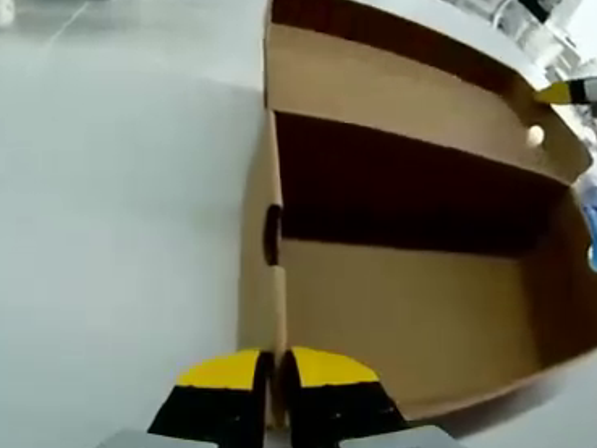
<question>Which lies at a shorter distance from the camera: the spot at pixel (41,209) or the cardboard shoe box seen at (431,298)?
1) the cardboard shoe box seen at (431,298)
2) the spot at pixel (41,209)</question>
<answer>2) the spot at pixel (41,209)</answer>
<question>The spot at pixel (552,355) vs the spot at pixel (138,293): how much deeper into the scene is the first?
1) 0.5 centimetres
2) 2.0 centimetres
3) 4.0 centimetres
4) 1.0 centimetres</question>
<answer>3) 4.0 centimetres</answer>
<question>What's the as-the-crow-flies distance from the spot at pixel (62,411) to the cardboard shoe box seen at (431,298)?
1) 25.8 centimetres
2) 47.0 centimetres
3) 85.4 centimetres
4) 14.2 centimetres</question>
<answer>1) 25.8 centimetres</answer>
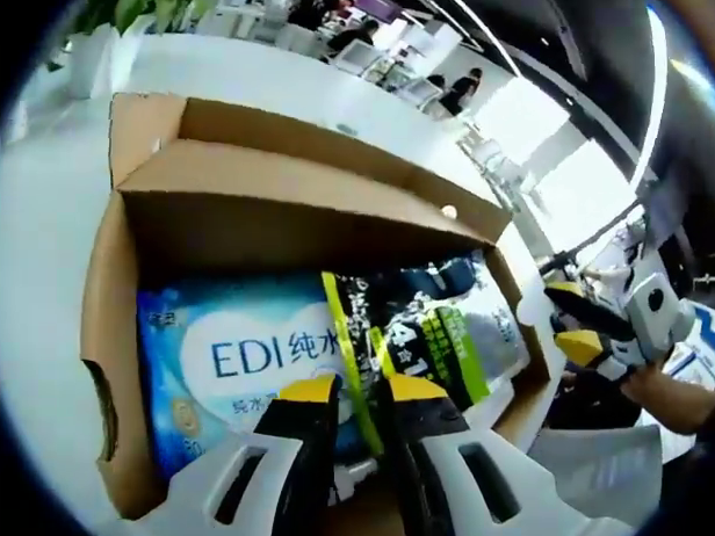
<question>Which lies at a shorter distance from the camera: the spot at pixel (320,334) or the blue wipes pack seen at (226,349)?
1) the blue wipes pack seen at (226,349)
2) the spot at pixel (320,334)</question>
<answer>1) the blue wipes pack seen at (226,349)</answer>
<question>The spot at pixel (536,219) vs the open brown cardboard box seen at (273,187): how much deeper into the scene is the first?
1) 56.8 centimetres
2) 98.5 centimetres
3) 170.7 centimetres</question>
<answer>3) 170.7 centimetres</answer>
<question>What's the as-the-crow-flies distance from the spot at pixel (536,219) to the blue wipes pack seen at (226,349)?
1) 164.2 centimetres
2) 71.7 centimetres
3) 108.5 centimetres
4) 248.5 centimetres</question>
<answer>4) 248.5 centimetres</answer>
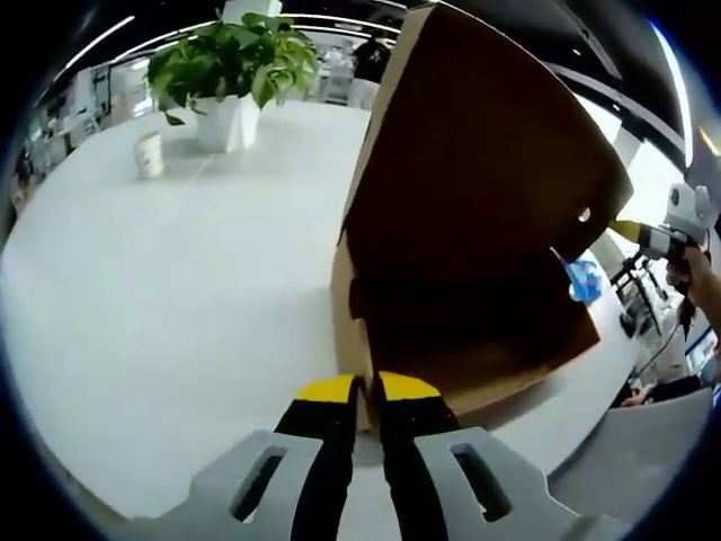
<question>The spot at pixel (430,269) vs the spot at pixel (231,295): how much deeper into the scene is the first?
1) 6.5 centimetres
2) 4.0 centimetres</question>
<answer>2) 4.0 centimetres</answer>
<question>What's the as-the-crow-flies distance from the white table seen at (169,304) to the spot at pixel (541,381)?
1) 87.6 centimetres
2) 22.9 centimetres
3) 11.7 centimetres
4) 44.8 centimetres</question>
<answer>4) 44.8 centimetres</answer>
